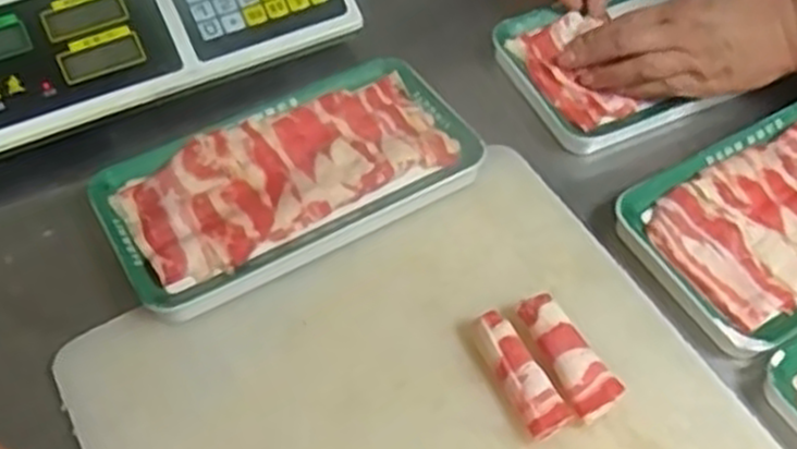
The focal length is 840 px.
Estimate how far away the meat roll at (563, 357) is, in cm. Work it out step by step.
Opposite edges: (520, 301), (609, 409)
Physical size ≈ 8.0 cm
Apparent size = √((609 - 520)² + (409 - 301)²) = 140 px
Distance from the camera = focal length · physical size / apparent size = 840 · 8.0 / 140 = 48.0 cm
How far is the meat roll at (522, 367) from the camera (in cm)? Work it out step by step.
Opposite edges: (477, 317), (556, 430)
Physical size ≈ 7.8 cm
Apparent size = √((556 - 477)² + (430 - 317)²) = 138 px
Distance from the camera = focal length · physical size / apparent size = 840 · 7.8 / 138 = 47.5 cm
